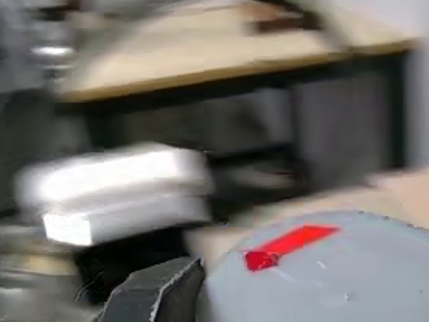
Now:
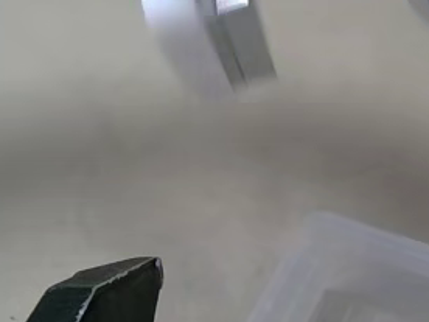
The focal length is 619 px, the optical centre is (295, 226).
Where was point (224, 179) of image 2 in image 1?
out of view
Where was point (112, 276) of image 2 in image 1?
on the gripper
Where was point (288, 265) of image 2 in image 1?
out of view
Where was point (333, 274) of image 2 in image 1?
out of view
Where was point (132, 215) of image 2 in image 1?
out of view
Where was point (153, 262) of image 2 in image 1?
on the gripper
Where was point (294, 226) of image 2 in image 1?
out of view
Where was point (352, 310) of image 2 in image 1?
out of view
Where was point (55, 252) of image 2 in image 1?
out of view
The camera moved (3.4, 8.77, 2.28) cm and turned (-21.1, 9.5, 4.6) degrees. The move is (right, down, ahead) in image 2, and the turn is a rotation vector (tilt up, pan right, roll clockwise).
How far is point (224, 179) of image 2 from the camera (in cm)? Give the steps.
Match in image 1: out of view, so can't triangulate
Depth by eye ≈ 33.3 cm
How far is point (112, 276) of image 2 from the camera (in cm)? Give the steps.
Match in image 1: it moves with the camera, so can't triangulate
Depth by eye ≈ 8.3 cm
